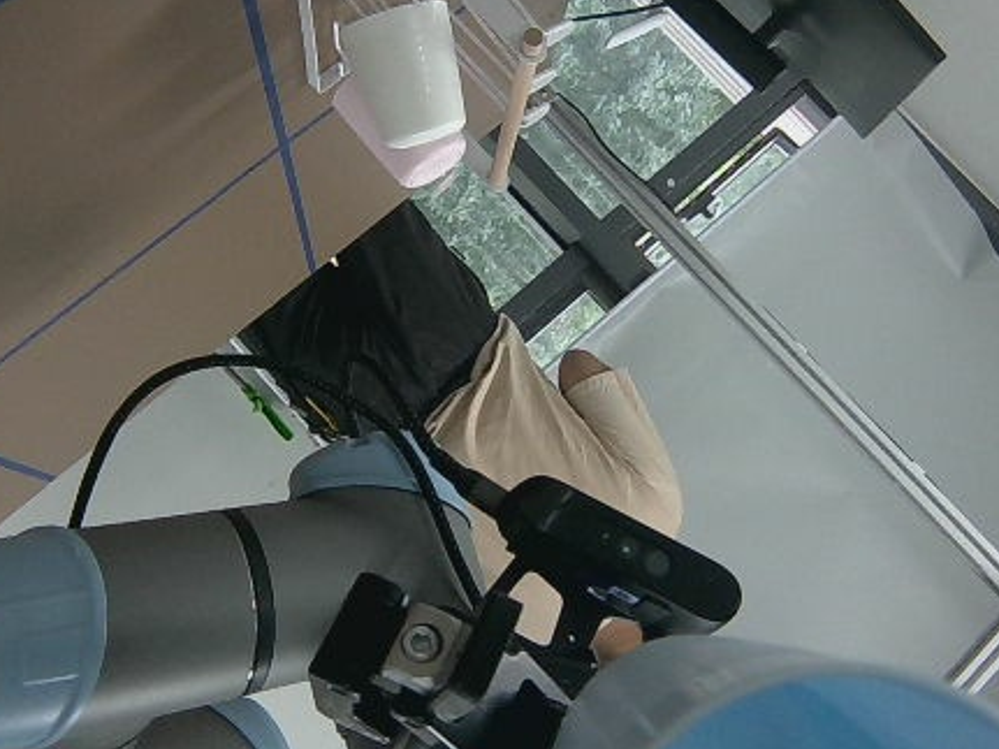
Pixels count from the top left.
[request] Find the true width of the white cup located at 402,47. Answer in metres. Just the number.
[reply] 0.067
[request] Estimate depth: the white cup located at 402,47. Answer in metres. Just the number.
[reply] 0.690
